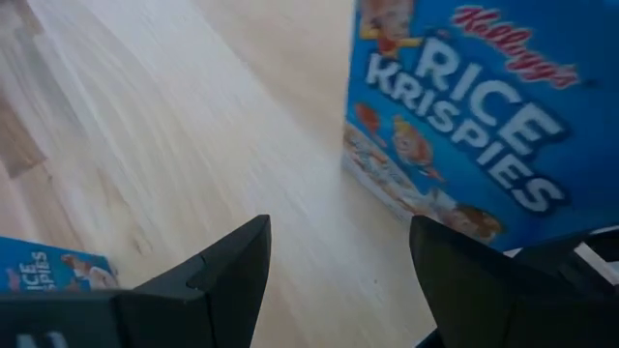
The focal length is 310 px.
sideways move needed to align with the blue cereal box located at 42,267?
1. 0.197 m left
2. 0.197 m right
1. 0.197 m left
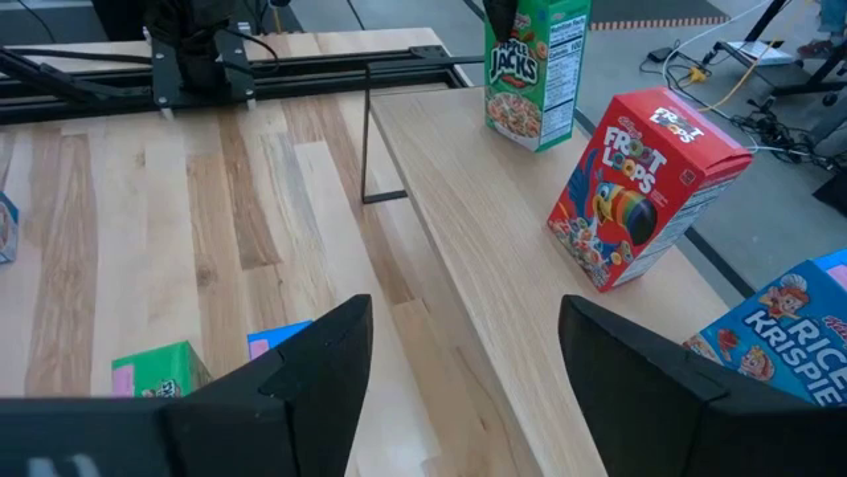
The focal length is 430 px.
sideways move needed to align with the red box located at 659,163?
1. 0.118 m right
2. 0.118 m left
1. 0.118 m right
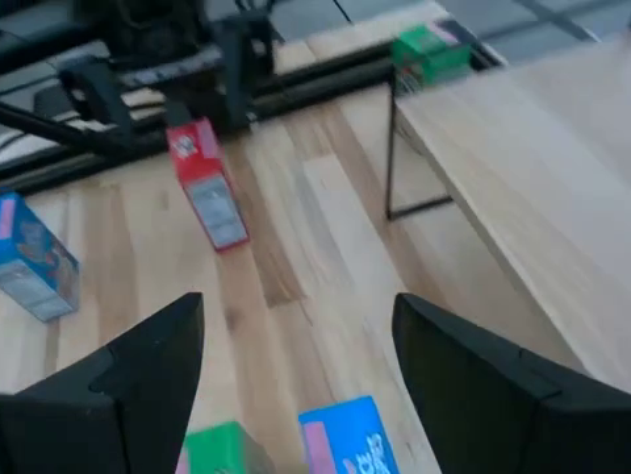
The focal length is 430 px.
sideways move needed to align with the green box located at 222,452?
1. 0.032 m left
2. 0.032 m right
1. 0.032 m left
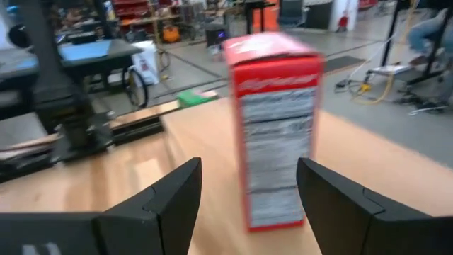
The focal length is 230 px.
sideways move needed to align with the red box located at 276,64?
0.013 m right
